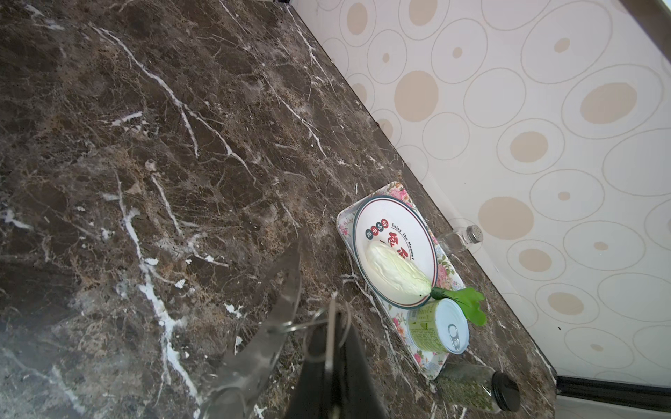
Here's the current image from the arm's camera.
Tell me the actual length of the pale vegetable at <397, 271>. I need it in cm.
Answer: It measures roughly 12.6 cm.
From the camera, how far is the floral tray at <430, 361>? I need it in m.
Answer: Roughly 0.397 m.
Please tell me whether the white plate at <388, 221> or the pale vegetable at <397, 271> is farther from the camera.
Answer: Probably the white plate.
